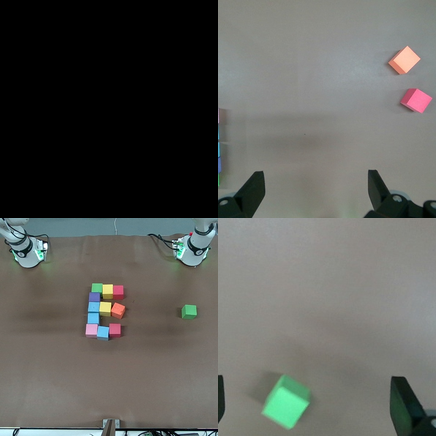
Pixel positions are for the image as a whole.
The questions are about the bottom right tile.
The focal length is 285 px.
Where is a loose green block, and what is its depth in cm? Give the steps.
Position in the image: (286, 401)
Edges: (275, 421), (298, 383)
Size in the image = sqrt((298 - 275)**2 + (421 - 383)**2) = 44 px
True size ~ 8.0 cm
Distance from the camera = focal length * true size / size in the image = 285 * 8.0 / 44 = 51.8 cm
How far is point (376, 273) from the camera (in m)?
0.571
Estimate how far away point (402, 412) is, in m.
0.127
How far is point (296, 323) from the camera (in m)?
0.568
